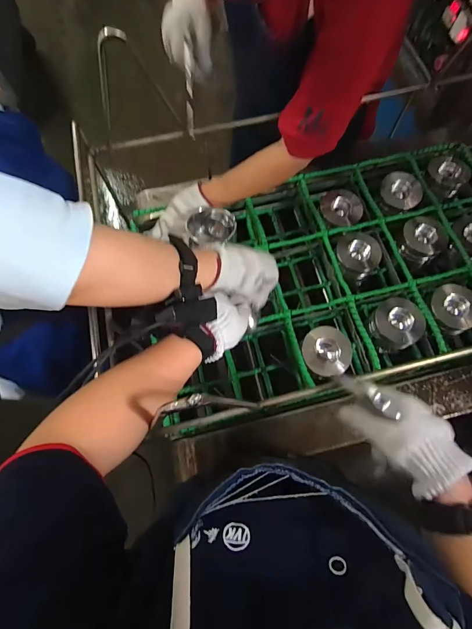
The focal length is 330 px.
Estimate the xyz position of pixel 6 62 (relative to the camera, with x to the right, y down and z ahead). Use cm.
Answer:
(-123.6, -135.5, 177.8)

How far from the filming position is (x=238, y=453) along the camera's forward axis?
608 millimetres

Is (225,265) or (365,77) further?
(365,77)

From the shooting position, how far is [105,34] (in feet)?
1.404

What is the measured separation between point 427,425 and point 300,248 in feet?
1.586

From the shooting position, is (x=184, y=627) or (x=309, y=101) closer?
(x=184, y=627)

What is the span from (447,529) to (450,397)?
38.4 cm

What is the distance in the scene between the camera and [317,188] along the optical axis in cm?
82.5

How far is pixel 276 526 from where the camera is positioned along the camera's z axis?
0.242m

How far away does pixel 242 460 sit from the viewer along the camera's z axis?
0.602 meters

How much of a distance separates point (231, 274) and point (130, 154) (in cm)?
45.2

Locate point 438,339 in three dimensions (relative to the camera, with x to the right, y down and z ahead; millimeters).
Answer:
(384, 47, 627)

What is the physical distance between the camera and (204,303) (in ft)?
1.280

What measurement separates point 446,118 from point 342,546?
1.229 metres

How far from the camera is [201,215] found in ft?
2.115

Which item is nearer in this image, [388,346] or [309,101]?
[309,101]

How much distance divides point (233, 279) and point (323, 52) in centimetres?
37.8

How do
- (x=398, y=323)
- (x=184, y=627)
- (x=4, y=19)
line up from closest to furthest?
(x=184, y=627), (x=398, y=323), (x=4, y=19)

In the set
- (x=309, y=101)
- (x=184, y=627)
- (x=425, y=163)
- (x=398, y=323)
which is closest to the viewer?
(x=184, y=627)

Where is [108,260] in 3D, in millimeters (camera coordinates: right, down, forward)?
(-121, -51, 315)

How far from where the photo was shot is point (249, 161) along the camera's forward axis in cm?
61.3

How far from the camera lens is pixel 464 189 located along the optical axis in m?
0.782

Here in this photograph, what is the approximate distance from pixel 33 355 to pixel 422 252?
785mm
